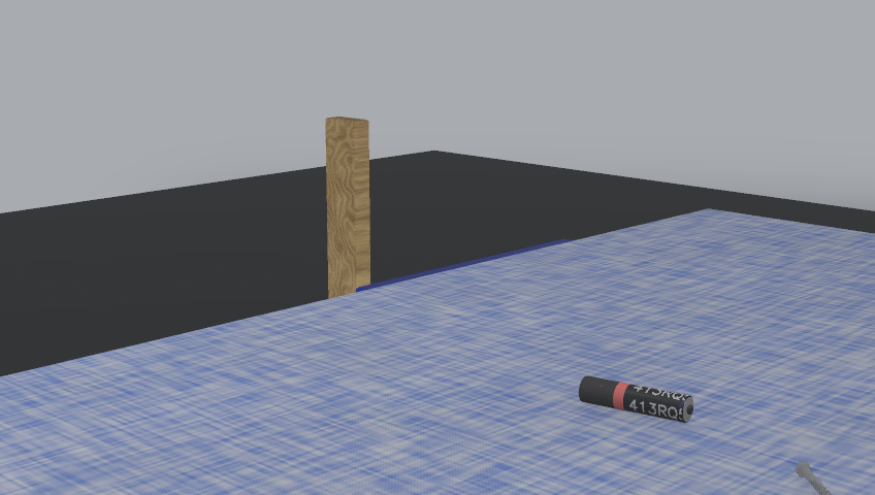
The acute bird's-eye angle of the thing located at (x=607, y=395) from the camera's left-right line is 34 deg.
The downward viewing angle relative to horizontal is 12 deg.
